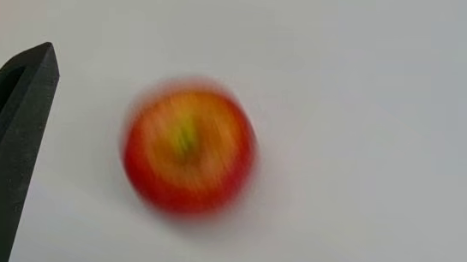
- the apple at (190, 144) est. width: 7.7cm
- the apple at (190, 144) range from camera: 31.1cm
